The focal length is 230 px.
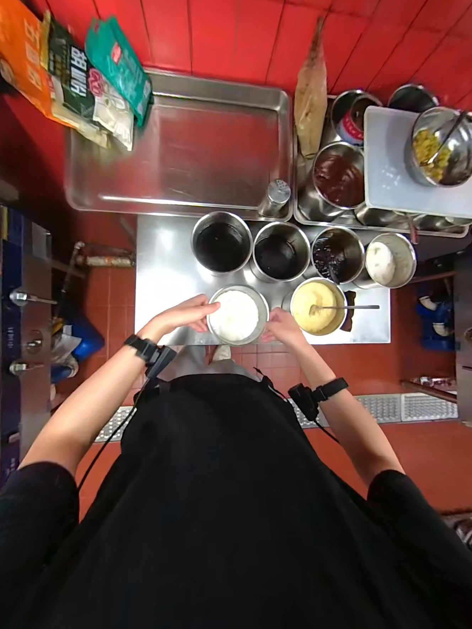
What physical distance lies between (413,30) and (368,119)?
0.678 ft

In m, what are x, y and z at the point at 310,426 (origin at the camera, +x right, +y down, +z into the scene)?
(0.149, 0.224, 0.457)

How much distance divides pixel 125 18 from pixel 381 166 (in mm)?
698

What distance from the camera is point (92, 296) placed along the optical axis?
1.363 meters

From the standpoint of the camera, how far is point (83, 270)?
132.1cm

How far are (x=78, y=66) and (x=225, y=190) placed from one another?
42.7 centimetres

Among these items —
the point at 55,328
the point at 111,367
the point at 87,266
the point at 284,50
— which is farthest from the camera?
the point at 87,266

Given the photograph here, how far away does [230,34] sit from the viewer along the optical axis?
1.848 feet

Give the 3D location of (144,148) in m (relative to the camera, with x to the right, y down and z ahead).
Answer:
(-0.278, -0.507, 0.698)

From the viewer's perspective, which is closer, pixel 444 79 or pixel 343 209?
pixel 343 209

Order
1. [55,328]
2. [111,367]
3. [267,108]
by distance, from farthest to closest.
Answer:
1. [55,328]
2. [267,108]
3. [111,367]

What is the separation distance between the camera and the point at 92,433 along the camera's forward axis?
0.348 m

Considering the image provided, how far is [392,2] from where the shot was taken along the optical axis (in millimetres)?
502

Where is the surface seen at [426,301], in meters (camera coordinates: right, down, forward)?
(1.312, -0.089, 1.576)

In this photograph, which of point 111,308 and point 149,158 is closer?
point 149,158

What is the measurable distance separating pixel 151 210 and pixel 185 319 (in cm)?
39.9

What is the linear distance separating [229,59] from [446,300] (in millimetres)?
1780

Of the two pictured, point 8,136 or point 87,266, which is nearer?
point 8,136

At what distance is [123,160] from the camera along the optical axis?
26.66 inches

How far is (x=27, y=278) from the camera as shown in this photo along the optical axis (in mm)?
865

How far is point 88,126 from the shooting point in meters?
0.581

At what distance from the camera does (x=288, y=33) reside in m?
0.548

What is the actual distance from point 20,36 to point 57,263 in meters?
0.753
